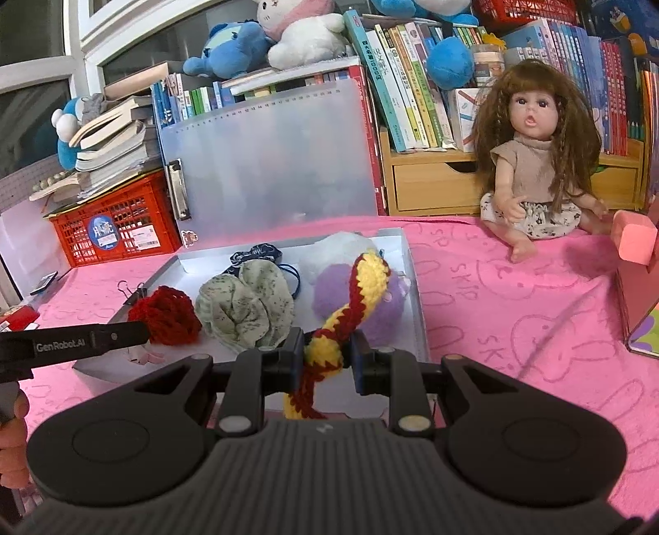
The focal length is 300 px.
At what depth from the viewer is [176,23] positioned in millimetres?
511

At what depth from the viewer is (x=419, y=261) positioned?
0.322 meters

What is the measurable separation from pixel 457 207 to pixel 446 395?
39.4 centimetres

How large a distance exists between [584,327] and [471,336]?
10.5 centimetres

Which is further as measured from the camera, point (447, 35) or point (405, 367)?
point (447, 35)

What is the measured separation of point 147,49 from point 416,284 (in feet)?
2.827

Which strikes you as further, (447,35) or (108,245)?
(108,245)

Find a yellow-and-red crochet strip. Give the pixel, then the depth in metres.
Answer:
(354, 296), 0.133 metres

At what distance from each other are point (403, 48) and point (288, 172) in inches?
10.64

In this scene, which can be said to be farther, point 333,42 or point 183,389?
point 333,42

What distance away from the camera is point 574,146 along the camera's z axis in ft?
0.859

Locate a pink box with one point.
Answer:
(634, 241)

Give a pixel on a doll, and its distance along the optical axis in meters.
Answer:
[536, 165], 0.296 meters

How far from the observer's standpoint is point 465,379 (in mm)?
73

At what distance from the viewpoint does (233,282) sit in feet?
0.778

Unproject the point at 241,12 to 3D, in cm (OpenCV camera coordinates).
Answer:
(-19.0, -55.9, 50.1)

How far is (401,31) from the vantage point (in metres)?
0.366

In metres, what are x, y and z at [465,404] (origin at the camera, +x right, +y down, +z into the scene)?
(0.034, 0.034, 0.063)

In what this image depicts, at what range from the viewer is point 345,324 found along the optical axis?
0.426 ft

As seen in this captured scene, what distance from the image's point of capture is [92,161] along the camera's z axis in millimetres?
421
